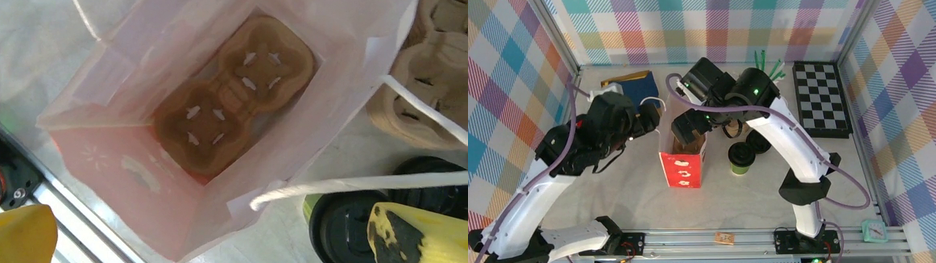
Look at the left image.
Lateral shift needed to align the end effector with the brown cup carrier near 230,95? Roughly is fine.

Around 3 cm to the right.

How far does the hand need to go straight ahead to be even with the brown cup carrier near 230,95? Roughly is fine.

Looks like 30 cm.

